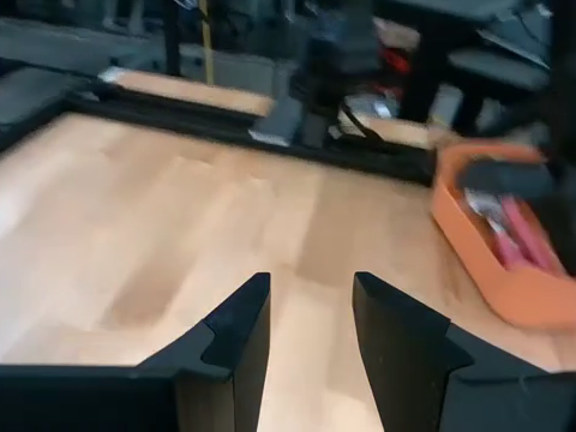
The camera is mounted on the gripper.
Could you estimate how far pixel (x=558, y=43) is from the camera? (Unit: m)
Around 0.26 metres.
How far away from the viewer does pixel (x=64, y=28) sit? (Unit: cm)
Around 324 centimetres.
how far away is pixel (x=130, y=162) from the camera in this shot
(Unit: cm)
Around 48 centimetres.
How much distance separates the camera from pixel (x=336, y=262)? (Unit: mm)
Around 389 millimetres.
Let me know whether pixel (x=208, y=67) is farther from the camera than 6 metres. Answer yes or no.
No.
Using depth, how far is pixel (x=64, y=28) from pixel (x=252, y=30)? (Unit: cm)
Around 161 centimetres.
